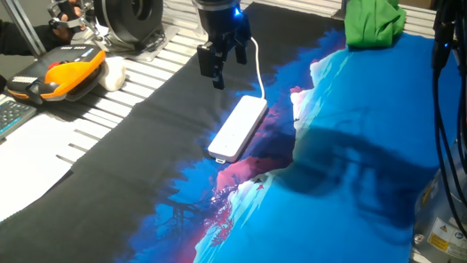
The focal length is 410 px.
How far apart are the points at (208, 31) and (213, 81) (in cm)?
9.7
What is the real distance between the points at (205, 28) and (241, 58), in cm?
13.4
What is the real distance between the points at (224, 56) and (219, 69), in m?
0.03
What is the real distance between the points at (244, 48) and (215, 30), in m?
0.12
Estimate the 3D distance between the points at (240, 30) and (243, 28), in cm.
1.8
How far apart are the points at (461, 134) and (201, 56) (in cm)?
45.4
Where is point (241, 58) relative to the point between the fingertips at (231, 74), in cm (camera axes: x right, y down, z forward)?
1.8, -3.6, 1.5
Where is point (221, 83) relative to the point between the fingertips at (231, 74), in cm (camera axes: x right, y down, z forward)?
-1.3, 2.6, -4.4
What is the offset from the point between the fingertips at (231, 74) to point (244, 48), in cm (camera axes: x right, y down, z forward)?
2.7, -5.2, -0.3
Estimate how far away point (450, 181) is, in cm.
68.3
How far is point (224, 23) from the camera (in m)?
0.71
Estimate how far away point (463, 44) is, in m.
0.52
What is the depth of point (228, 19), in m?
0.71
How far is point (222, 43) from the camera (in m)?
0.75
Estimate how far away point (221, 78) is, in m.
0.79
